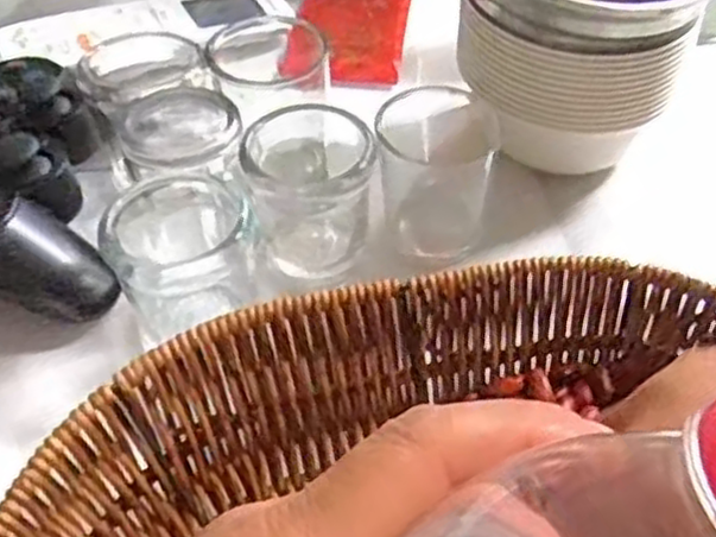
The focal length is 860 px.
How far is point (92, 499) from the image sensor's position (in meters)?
0.278

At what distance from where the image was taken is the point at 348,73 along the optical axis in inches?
20.16

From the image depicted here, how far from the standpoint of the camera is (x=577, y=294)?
0.311 metres

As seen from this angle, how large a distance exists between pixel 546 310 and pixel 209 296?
0.147 m

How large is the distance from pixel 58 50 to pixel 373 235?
0.700 ft

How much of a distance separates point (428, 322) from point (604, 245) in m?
0.625

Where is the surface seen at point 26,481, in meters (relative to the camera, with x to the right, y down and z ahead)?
(-0.090, 0.058, 0.260)

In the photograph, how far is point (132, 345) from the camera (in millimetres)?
379

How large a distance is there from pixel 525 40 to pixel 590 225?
554 millimetres

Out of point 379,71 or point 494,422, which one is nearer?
point 494,422

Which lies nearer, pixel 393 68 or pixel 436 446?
pixel 436 446

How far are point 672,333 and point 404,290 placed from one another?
0.329ft

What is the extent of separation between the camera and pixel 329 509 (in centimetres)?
16.3

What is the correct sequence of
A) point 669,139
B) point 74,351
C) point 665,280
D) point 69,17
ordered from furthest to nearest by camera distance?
1. point 669,139
2. point 69,17
3. point 74,351
4. point 665,280

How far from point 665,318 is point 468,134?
14.4 cm

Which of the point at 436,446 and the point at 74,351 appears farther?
the point at 74,351

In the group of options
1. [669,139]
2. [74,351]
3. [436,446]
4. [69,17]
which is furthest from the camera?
[669,139]

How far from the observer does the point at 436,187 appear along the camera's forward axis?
407 millimetres

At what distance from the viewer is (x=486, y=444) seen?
16.5cm

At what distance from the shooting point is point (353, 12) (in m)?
0.558

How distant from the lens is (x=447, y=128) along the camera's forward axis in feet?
1.343

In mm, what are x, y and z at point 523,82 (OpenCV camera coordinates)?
(77, -86, 388)

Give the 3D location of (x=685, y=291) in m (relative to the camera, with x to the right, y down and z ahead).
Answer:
(0.119, 0.009, 0.300)
